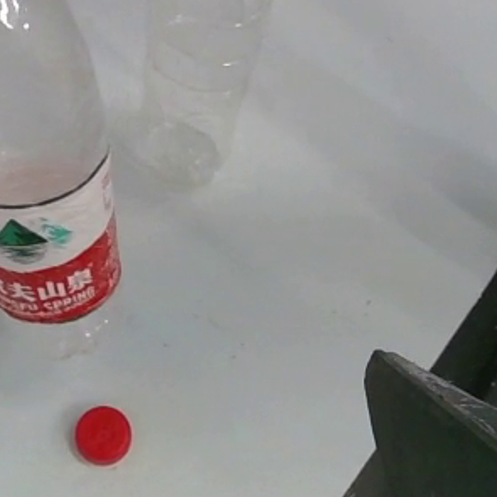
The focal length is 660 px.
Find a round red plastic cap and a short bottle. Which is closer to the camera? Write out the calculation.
Round red plastic cap: at (101, 433), depth: about 36.9 cm
Short bottle: at (12, 110), depth: about 22.1 cm
Compare the depths: 22.1 < 36.9
Answer: short bottle
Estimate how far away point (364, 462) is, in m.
0.385
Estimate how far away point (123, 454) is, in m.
0.366
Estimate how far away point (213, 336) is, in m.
0.412
